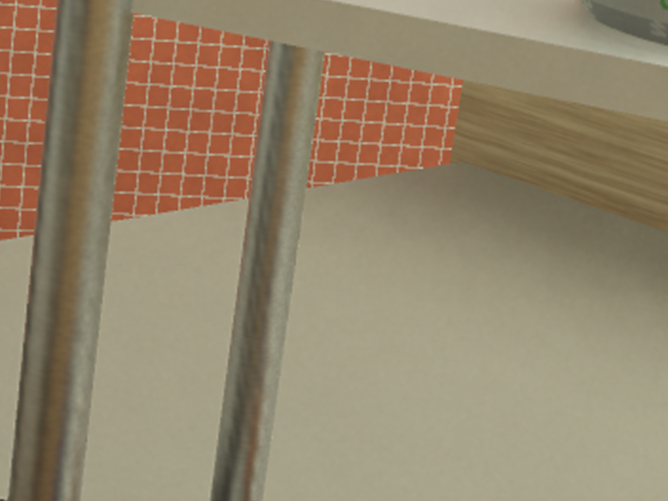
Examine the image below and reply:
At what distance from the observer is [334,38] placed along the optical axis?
42.6cm

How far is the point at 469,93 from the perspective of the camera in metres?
1.419

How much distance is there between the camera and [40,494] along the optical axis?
469 millimetres

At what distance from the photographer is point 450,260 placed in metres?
1.187

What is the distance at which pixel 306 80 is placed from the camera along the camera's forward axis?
59.5 cm
